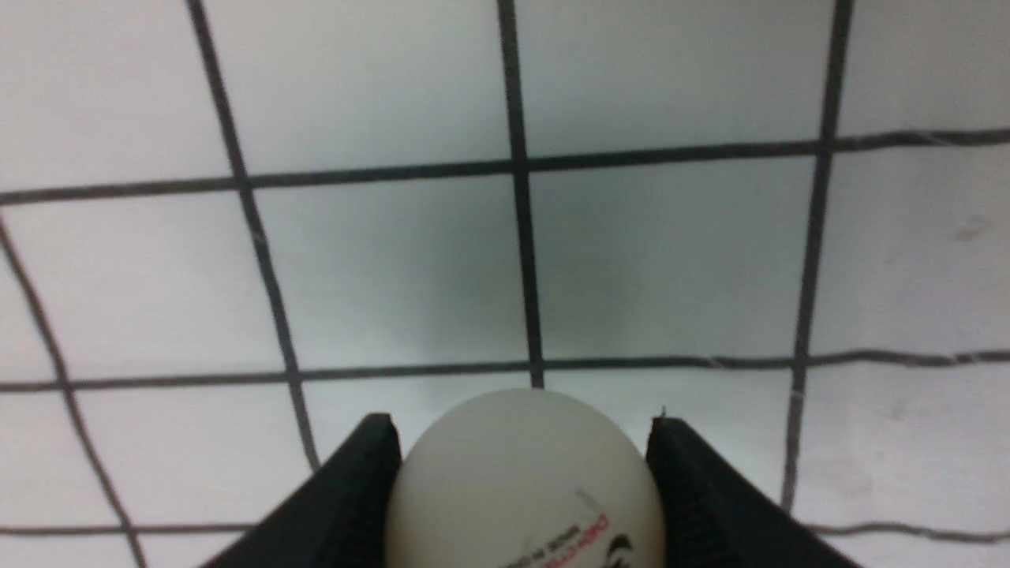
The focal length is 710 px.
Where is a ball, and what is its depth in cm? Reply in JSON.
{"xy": [524, 486], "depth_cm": 8.6}
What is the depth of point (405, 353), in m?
0.13
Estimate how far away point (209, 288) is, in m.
0.13
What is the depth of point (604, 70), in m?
0.11
